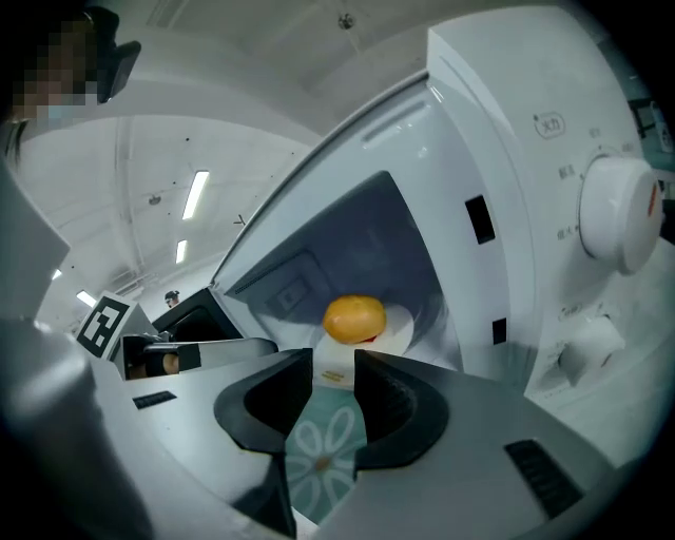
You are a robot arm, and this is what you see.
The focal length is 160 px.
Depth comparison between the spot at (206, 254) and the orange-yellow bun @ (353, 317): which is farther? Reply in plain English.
Between the spot at (206, 254) and the orange-yellow bun @ (353, 317), the greater distance from the camera belongs to the spot at (206, 254).
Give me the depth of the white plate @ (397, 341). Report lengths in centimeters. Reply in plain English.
From the lens, the white plate @ (397, 341) is about 17.8 cm away.
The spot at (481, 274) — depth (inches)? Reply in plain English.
The spot at (481, 274) sits 2.9 in from the camera.
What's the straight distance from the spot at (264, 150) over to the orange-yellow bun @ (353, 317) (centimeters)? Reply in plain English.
The straight-line distance between the spot at (264, 150) and the orange-yellow bun @ (353, 317) is 388.7 cm.
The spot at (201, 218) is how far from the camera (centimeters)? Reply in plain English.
Looking through the camera, the spot at (201, 218) is about 313.4 cm away.
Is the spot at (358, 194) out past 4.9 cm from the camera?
yes
